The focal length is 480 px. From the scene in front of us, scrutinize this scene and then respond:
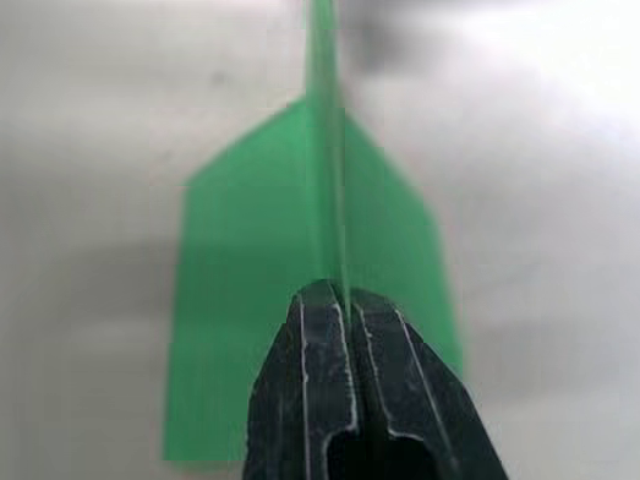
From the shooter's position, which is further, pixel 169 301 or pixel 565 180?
pixel 565 180

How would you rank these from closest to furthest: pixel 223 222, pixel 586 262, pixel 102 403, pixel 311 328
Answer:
1. pixel 311 328
2. pixel 102 403
3. pixel 223 222
4. pixel 586 262

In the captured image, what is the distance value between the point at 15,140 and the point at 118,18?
2.38 inches

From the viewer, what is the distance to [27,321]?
0.105 m

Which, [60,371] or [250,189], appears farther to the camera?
[250,189]

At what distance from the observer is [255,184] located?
0.133 meters

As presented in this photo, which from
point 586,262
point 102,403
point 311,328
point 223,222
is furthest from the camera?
point 586,262

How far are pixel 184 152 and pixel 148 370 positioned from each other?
0.212 feet

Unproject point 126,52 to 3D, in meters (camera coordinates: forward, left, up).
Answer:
(0.154, 0.063, 0.062)

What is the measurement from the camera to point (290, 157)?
0.139 m

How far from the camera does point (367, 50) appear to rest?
18.2cm

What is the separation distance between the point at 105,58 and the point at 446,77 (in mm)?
121

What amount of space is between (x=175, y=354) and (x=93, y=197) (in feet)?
0.159

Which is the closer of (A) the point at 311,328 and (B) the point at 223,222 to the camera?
(A) the point at 311,328

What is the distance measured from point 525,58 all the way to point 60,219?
0.186m

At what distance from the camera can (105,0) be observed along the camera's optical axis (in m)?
0.163

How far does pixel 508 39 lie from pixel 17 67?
0.610 feet

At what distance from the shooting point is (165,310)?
11.5cm

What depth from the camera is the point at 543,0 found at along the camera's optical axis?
0.229 meters

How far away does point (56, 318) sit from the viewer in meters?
0.107

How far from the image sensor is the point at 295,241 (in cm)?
12.4

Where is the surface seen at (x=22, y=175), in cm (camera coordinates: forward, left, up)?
(12.2, 7.8, 1.7)

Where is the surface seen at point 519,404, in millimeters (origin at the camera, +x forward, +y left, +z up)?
(123, -51, -42)
